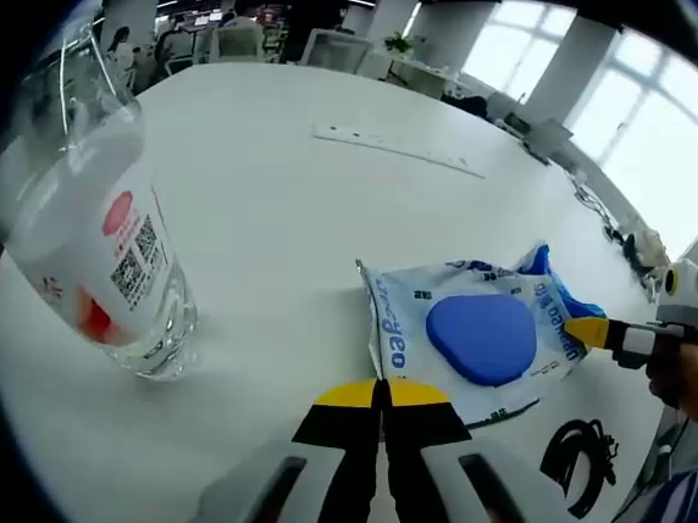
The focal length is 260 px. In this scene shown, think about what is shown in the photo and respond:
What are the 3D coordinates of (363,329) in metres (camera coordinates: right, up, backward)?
(0.009, -0.043, -0.161)

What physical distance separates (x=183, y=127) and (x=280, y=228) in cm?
25.7

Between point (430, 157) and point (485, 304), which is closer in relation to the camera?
point (485, 304)

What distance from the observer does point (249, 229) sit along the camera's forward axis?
0.189 m

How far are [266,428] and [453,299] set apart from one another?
0.499 ft

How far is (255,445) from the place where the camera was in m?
0.101

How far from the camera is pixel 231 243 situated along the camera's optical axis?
0.178m

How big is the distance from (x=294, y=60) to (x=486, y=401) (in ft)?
7.413

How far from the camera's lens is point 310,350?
14.4cm

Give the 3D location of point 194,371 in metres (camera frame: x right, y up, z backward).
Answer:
(-0.088, -0.060, -0.117)

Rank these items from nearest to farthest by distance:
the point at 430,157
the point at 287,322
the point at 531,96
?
the point at 287,322, the point at 430,157, the point at 531,96

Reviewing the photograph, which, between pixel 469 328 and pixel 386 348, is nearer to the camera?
pixel 386 348

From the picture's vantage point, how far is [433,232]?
24.5cm

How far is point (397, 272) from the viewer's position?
7.00 inches

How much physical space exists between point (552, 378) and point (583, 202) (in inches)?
38.26

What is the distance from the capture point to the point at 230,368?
0.124 meters

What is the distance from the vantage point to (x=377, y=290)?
16.0 cm
